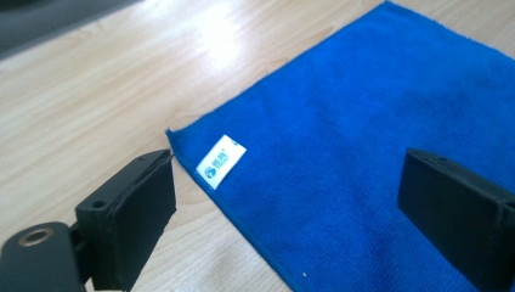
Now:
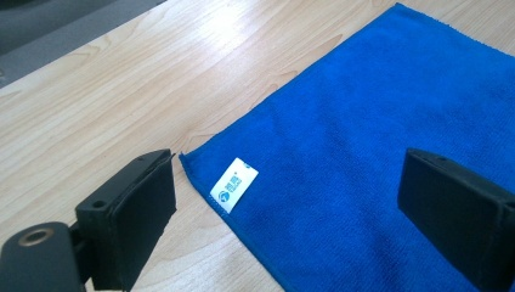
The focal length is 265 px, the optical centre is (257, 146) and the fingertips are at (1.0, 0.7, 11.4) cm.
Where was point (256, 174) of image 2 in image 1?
[244, 151]
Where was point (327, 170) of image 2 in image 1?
[315, 150]
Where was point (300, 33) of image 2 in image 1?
[292, 24]
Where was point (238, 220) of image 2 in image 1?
[224, 196]
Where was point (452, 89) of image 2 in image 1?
[439, 77]
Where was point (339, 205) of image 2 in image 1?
[327, 182]
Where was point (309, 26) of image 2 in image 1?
[300, 18]
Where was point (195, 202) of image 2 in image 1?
[181, 179]
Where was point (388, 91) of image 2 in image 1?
[376, 78]
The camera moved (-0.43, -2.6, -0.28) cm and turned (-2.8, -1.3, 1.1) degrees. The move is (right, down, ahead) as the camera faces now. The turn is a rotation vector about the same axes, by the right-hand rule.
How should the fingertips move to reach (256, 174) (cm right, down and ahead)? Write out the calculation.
In image 1: (244, 151)
Lens distortion: small
Without the rotation = (244, 151) rotated by (2.8, 1.3, -1.1) degrees = (250, 138)
Shift in y = 138 − 174 = -36 px
Pixels from centre = 138 − 146 = -8 px
Depth = (focal length × move down − pixels from centre × move ahead) ÷ shift = (265 × (-2.6) − (-8) × (-0.28)) ÷ (-36) = (-689 − 2.24) ÷ (-36) = -691.24 ÷ (-36) = 19.2 cm
Right of the camera = (x − centre x) × depth ÷ focal length = (256 − 257) × 19.2 ÷ 265 = -0.1 cm
Down from the camera = (y − centre y) × depth ÷ focal length = (174 − 146) × 19.2 ÷ 265 = 2.0 cm
From the fingertips = (right, down, depth) − fingertips = (-0.1, 2.0, 19.2) − (1.0, 0.7, 11.4) = (-1.1, 1.3, 7.8) cm
Between the fingers? no
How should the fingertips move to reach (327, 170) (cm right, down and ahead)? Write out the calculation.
In image 1: (315, 150)
Lens distortion: small
Without the rotation = (315, 150) rotated by (2.8, 1.3, -1.1) degrees = (321, 136)
Shift in y = 136 − 170 = -34 px
Pixels from centre = 136 − 146 = -10 px
Depth = (focal length × move down − pixels from centre × move ahead) ÷ shift = (265 × (-2.6) − (-10) × (-0.28)) ÷ (-34) = (-689 − 2.8) ÷ (-34) = -691.8 ÷ (-34) = 20.3 cm
Right of the camera = (x − centre x) × depth ÷ focal length = (327 − 257) × 20.3 ÷ 265 = 5.4 cm
Down from the camera = (y − centre y) × depth ÷ focal length = (170 − 146) × 20.3 ÷ 265 = 1.8 cm
From the fingertips = (right, down, depth) − fingertips = (5.4, 1.8, 20.3) − (1.0, 0.7, 11.4) = (4.4, 1.1, 8.9) cm
Between the fingers? no
